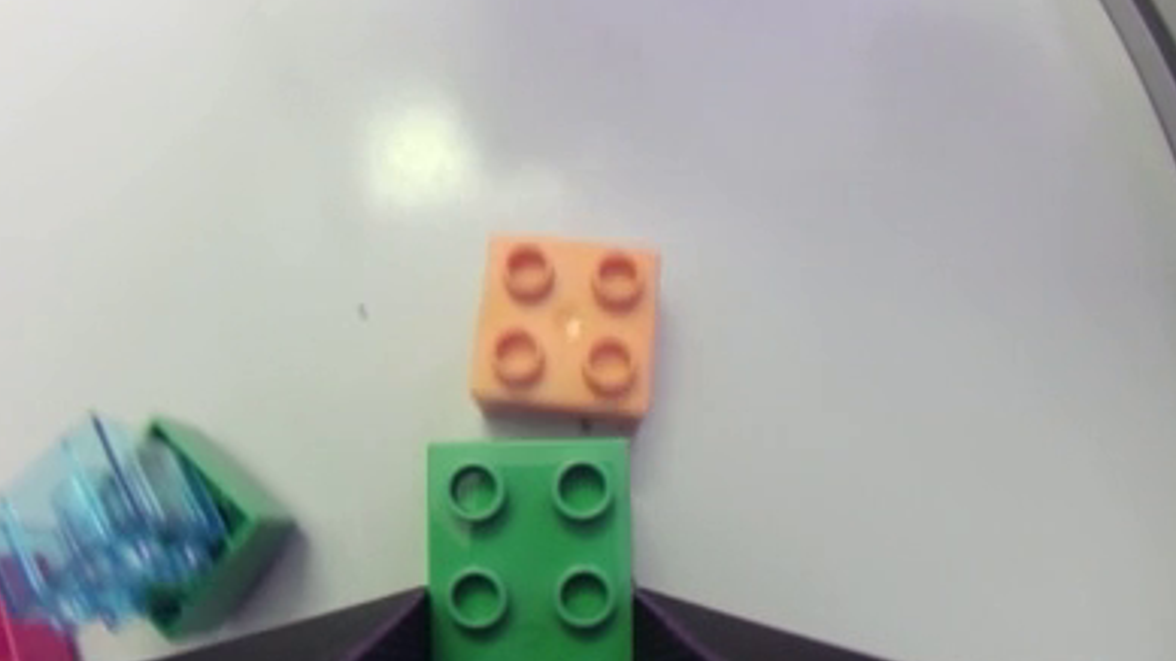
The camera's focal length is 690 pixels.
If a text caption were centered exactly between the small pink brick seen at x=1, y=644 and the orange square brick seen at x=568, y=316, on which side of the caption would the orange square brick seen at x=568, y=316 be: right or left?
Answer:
Right.
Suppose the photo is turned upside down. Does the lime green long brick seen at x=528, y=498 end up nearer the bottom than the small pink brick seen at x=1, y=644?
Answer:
Yes.
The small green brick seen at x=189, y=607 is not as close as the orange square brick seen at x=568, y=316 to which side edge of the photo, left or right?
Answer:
Right.
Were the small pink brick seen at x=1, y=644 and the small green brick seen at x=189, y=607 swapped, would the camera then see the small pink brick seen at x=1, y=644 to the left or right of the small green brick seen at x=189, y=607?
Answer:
Right.
